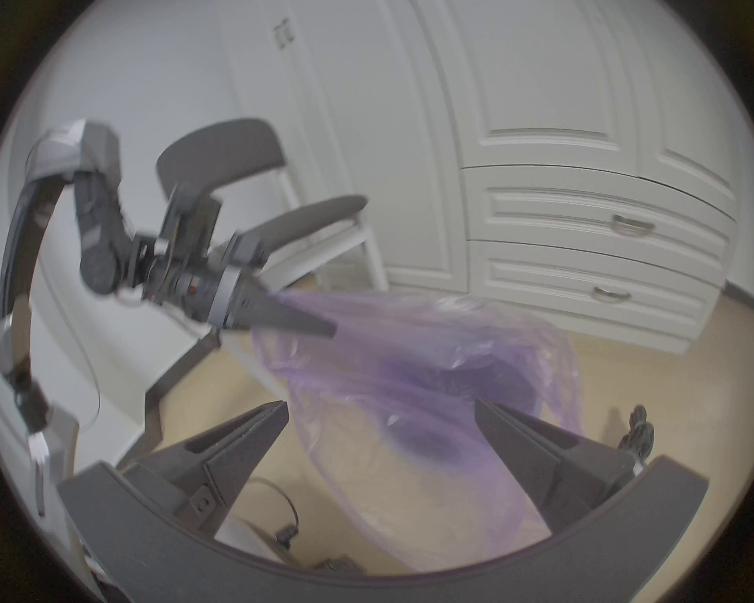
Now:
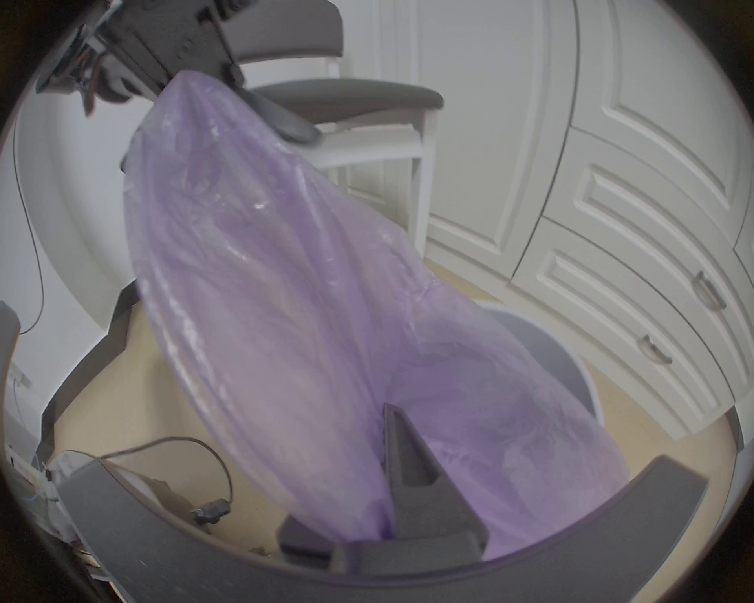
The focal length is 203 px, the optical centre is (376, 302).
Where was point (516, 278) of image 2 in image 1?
[471, 290]
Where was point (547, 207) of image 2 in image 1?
[469, 232]
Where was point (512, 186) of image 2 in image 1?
[439, 226]
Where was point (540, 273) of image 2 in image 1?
[487, 279]
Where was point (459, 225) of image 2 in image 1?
[415, 266]
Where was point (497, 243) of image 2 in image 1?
[446, 270]
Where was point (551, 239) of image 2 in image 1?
[483, 253]
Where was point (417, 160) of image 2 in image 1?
[363, 242]
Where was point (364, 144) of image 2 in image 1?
[326, 248]
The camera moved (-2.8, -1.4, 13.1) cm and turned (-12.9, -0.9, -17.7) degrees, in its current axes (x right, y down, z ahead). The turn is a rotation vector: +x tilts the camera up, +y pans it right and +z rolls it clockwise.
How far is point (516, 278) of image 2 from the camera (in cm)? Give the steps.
Match in image 1: (471, 290)
Lens distortion: too large to triangulate
Estimated depth: about 43.7 cm
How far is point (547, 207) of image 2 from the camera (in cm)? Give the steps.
Match in image 1: (469, 232)
Lens distortion: too large to triangulate
Estimated depth: about 30.1 cm
